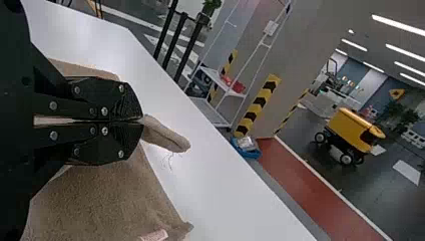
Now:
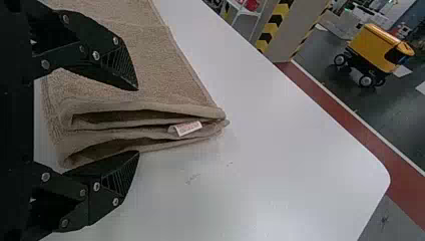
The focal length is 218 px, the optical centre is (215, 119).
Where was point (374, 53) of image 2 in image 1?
[350, 134]
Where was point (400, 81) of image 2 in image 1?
[377, 160]
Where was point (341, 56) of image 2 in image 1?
[321, 134]
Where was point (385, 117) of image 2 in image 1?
[369, 198]
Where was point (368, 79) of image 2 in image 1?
[348, 158]
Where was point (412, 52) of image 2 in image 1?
[383, 135]
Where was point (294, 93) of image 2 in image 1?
[276, 211]
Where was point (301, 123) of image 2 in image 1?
out of view
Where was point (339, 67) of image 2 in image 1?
[320, 144]
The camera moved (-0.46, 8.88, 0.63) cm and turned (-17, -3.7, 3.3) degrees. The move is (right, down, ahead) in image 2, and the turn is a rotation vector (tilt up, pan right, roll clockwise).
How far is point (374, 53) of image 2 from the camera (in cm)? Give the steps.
In image 1: (350, 134)
Lens distortion: small
Corrected for the turn = (350, 134) rotated by (17, 3.7, -3.3) degrees = (374, 59)
Parallax in y = 59 - 53 = 6 px, too small to triangulate
Estimated depth ≈ 318.7 cm
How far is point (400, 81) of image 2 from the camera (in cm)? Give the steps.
In image 1: (377, 160)
Lens distortion: small
Corrected for the turn = (377, 160) rotated by (17, 3.7, -3.3) degrees = (399, 85)
Parallax in y = 85 - 81 = 4 px, too small to triangulate
Estimated depth ≈ 466.0 cm
